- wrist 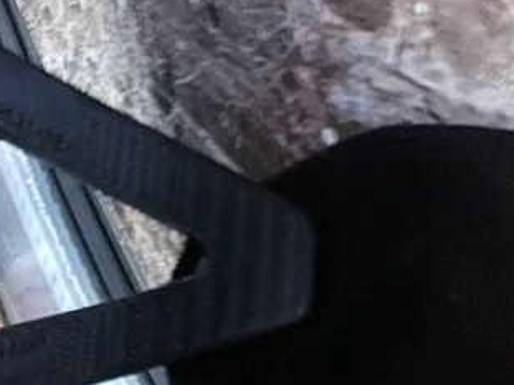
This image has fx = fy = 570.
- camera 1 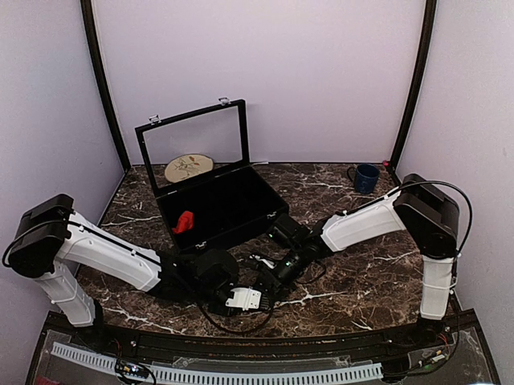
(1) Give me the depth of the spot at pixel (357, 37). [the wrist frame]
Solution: about 0.08 metres
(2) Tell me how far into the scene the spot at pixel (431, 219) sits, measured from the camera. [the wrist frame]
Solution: about 0.07 metres
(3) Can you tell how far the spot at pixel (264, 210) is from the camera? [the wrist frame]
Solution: about 0.08 metres
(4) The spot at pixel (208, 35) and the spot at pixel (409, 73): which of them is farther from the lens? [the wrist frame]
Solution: the spot at pixel (208, 35)
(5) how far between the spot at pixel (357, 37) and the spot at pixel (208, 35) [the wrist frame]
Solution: about 0.04 metres
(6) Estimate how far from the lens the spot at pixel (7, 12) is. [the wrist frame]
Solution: about 0.23 metres
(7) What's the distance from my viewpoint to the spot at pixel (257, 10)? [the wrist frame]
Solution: about 0.09 metres
